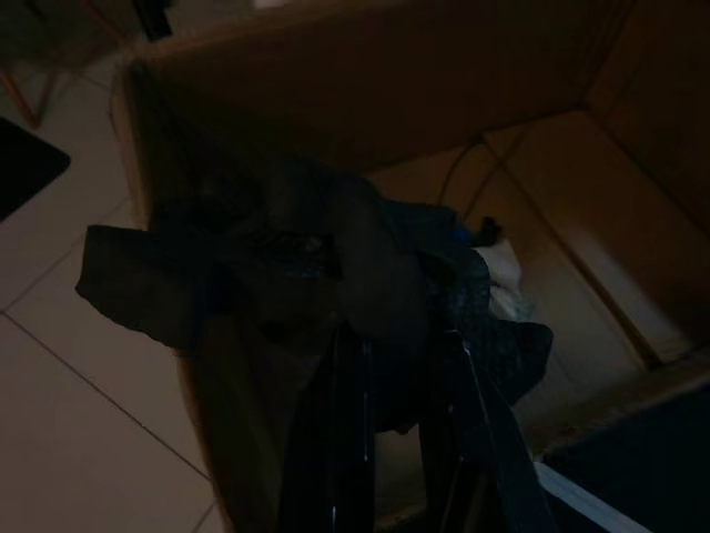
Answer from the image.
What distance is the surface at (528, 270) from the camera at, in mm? Roughly 409 mm.
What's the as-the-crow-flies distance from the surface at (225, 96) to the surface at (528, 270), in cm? Somewhere around 28.9 cm.
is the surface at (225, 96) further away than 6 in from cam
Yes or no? Yes.
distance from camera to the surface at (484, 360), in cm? Around 9.9 cm.
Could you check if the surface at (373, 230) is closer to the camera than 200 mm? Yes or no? Yes.
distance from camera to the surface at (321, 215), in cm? Roughly 10.6 cm.
